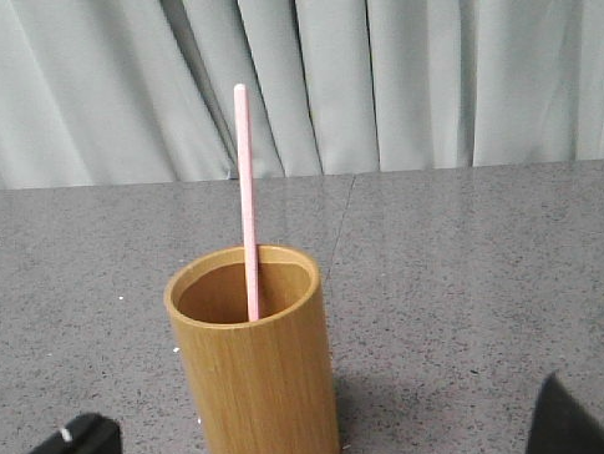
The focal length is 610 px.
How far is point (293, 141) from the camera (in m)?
0.742
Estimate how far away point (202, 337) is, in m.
0.295
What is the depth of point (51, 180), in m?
0.838
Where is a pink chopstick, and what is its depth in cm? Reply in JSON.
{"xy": [242, 100], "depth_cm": 33.8}
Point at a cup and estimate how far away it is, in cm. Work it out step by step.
Pixel: (258, 374)
Opposite edges: (193, 395), (329, 355)
Size in pixels = sqrt((329 - 193)^2 + (395 - 355)^2) = 142 px
Actual size ≈ 7.6 cm
Distance = focal length * actual size / size in pixels = 610 * 7.6 / 142 = 32.6 cm
